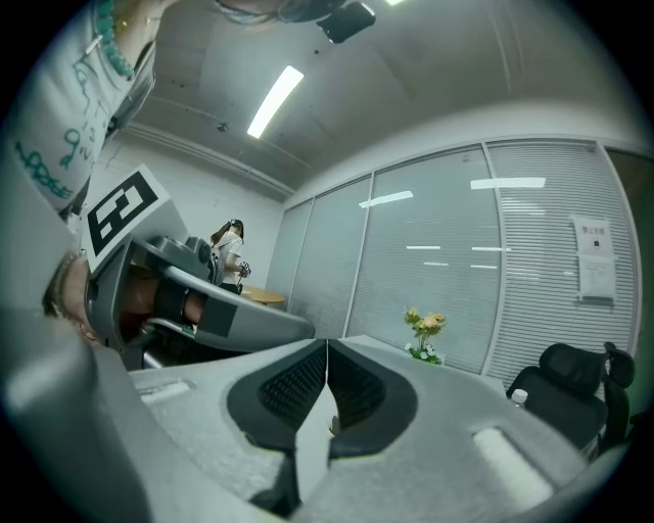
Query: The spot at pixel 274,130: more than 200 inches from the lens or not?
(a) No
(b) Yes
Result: a
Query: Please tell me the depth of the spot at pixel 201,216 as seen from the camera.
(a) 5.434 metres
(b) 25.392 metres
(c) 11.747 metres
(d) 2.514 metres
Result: d
